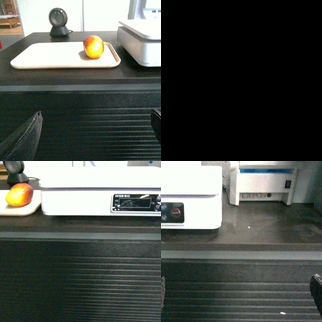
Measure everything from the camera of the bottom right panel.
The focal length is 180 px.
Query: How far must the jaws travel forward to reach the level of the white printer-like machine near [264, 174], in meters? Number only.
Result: 0.395
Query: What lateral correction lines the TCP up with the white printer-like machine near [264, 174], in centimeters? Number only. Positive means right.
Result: +10.0
